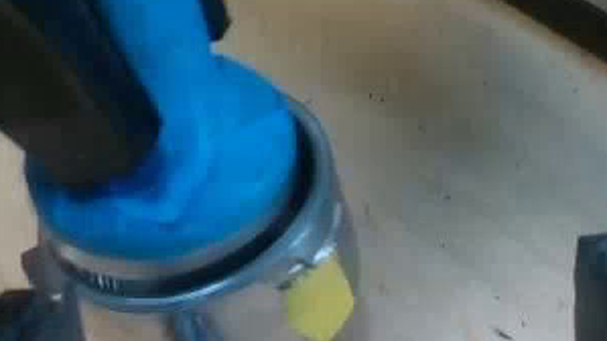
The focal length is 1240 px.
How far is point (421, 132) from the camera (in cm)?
29.5
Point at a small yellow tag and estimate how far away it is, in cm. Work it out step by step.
Location: (317, 301)
Opposite edges: (295, 329), (347, 278)
Size in pixels = √((347 − 295)² + (329 − 278)²) = 73 px
True size ≈ 1.4 cm
Depth = focal length × true size / size in pixels = 1240 × 1.4 / 73 = 23.8 cm
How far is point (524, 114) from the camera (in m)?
0.294
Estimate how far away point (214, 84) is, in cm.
21.8
